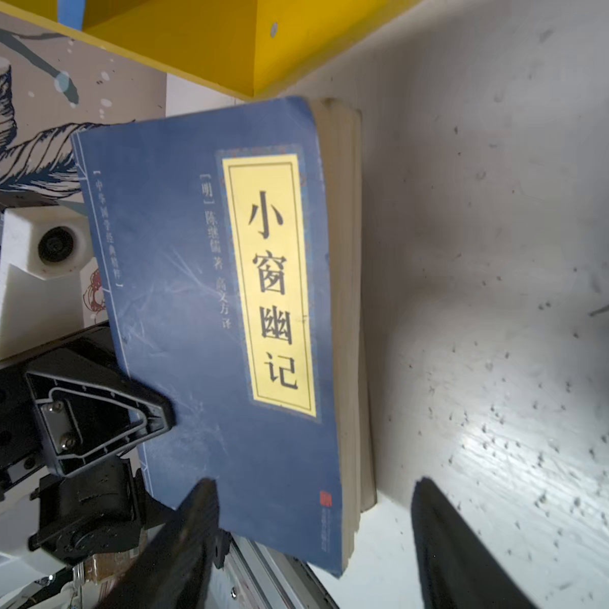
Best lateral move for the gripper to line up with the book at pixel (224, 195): left.
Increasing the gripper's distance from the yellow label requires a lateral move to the right.
